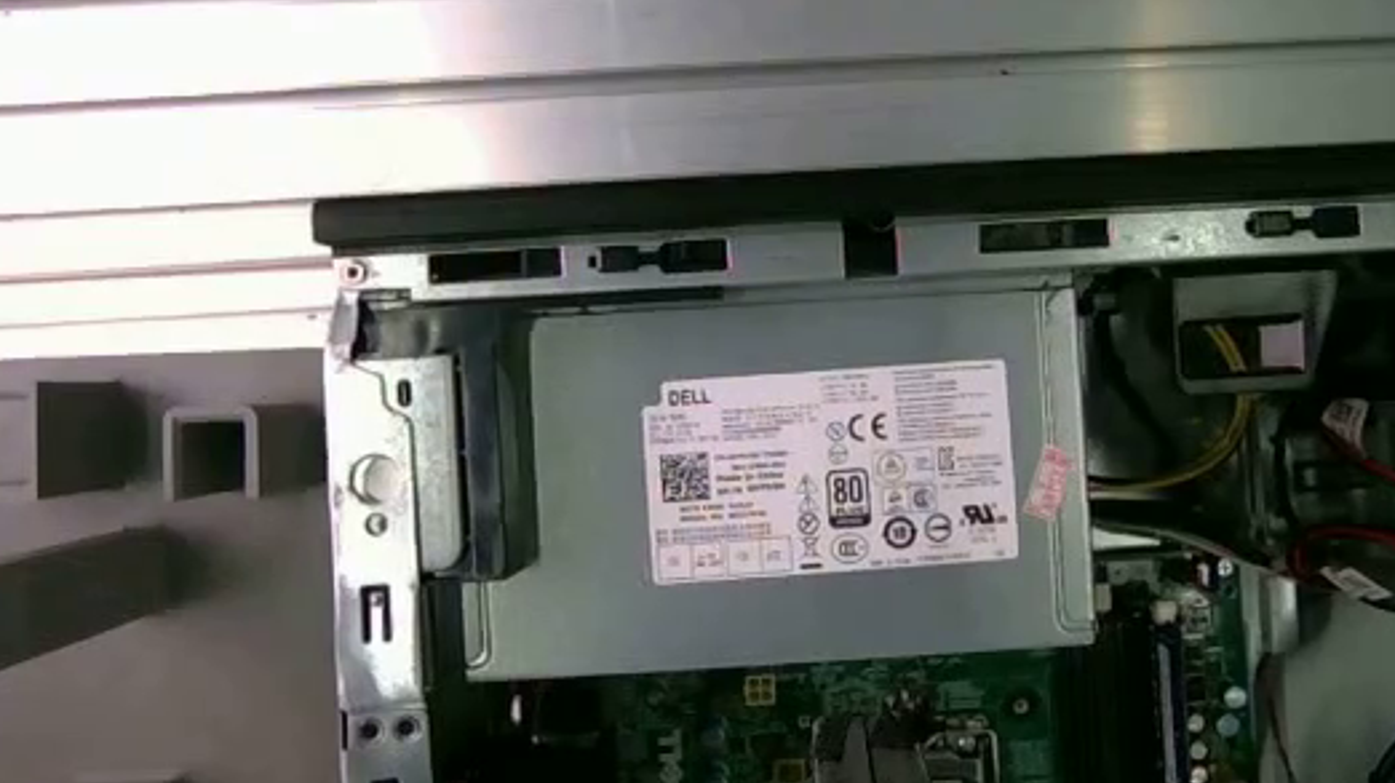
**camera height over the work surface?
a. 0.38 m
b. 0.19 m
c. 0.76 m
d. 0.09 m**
a. 0.38 m

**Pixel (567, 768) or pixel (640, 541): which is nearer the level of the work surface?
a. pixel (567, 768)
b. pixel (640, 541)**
a. pixel (567, 768)

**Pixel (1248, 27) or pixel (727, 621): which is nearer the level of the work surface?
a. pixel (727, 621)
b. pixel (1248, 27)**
b. pixel (1248, 27)

